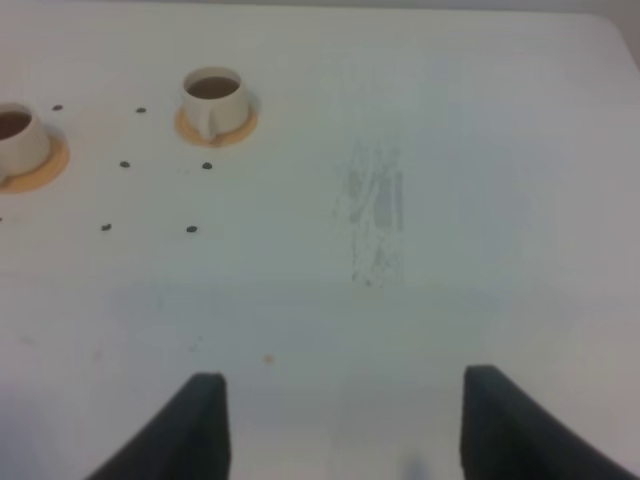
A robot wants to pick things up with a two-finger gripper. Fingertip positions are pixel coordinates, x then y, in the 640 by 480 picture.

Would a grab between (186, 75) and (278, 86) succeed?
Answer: No

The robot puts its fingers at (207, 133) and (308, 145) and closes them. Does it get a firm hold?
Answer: No

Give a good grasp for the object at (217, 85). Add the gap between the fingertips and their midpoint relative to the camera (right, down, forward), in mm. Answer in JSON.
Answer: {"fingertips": [[176, 119], [254, 100]], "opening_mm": 72, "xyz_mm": [-94, -117, 542]}

